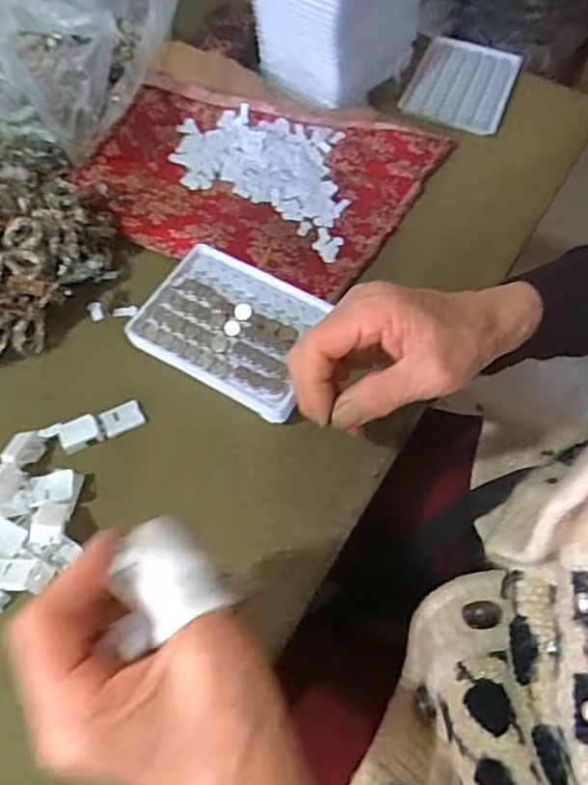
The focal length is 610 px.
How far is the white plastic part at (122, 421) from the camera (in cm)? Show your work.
Edge pixels: (101, 428), (142, 411)
Physical size ≈ 3.1 cm
Apparent size = √((142 − 101)² + (428 − 411)²) = 44 px
Distance from the camera = focal length × physical size ÷ apparent size = 610 × 3.1 ÷ 44 = 43.0 cm
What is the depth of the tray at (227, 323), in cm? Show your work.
Edge pixels: (126, 325), (294, 409)
Physical size ≈ 13.5 cm
Apparent size = √((294 − 126)² + (409 − 325)²) = 188 px
Distance from the camera = focal length × physical size ÷ apparent size = 610 × 13.5 ÷ 188 = 43.8 cm
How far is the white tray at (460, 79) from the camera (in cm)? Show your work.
Edge pixels: (415, 71), (509, 98)
Physical size ≈ 9.8 cm
Apparent size = √((509 − 415)² + (98 − 71)²) = 98 px
Distance from the camera = focal length × physical size ÷ apparent size = 610 × 9.8 ÷ 98 = 61.0 cm
